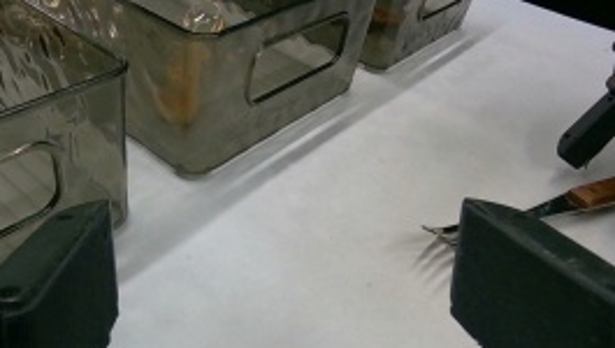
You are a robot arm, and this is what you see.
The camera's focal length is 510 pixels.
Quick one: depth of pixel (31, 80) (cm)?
22.0 centimeters
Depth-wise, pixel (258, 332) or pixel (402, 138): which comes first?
pixel (258, 332)
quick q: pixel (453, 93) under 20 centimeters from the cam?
no
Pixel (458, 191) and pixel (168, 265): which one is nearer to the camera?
pixel (168, 265)
